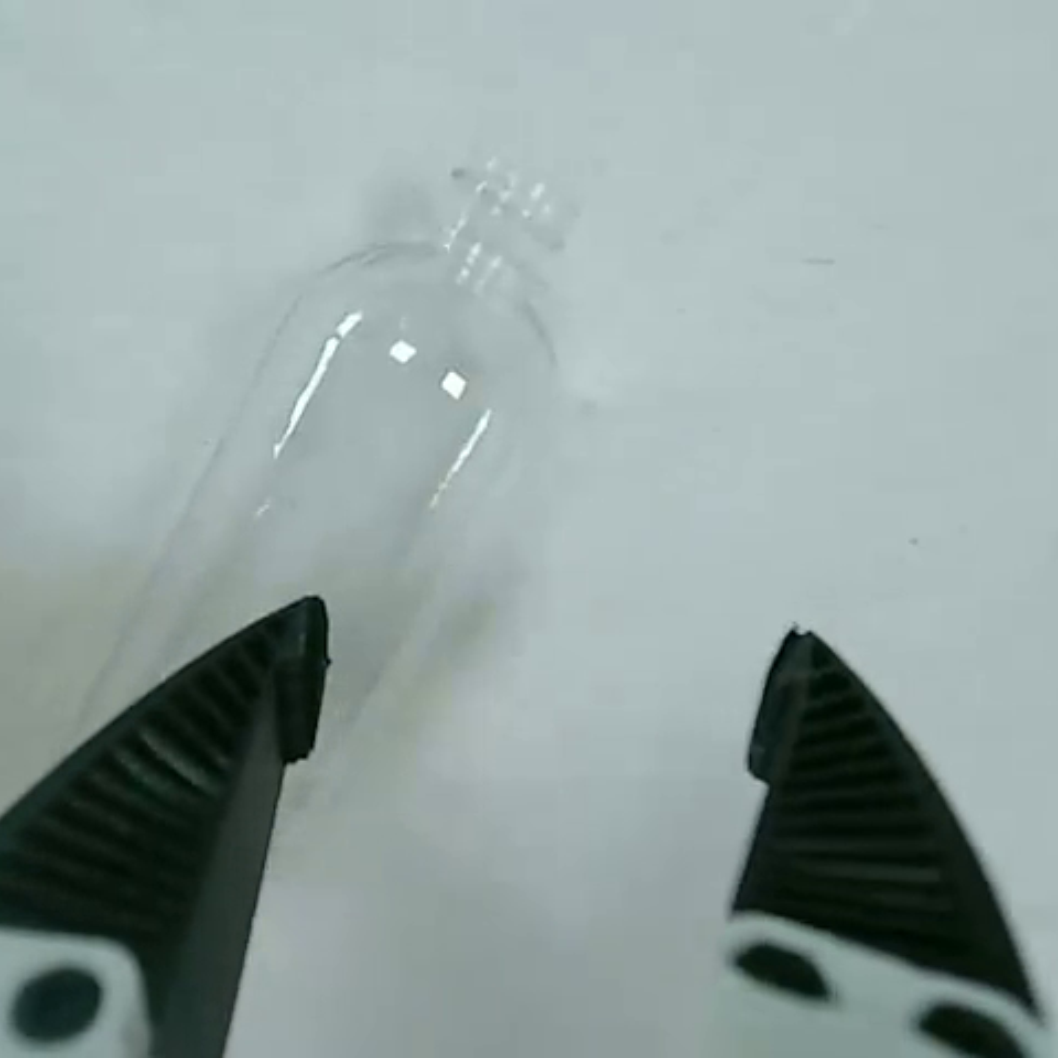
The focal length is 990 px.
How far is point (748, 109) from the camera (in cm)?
15.8
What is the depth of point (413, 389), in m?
0.17
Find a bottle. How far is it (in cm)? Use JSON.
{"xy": [389, 424], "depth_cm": 16.8}
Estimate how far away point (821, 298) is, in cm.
16.4
